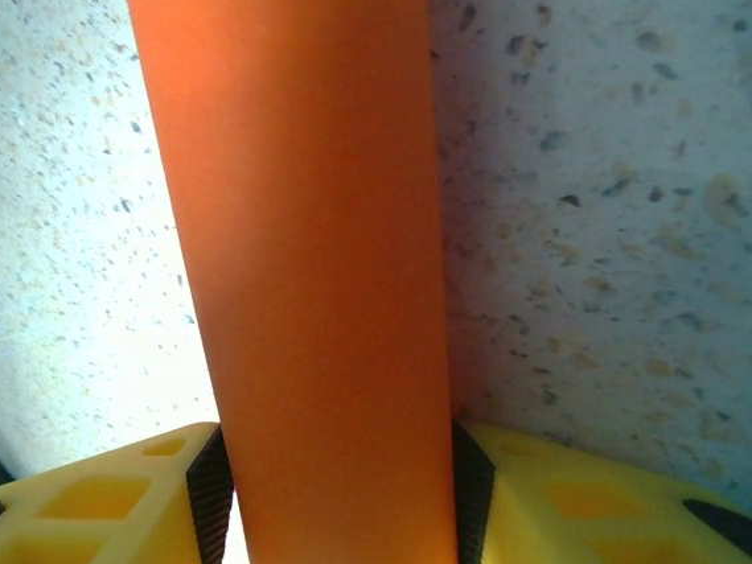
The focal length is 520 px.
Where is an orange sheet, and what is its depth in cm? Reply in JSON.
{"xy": [283, 41], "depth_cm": 6.0}
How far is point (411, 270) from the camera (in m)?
0.069
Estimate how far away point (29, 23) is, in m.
0.156
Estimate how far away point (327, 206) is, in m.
0.065
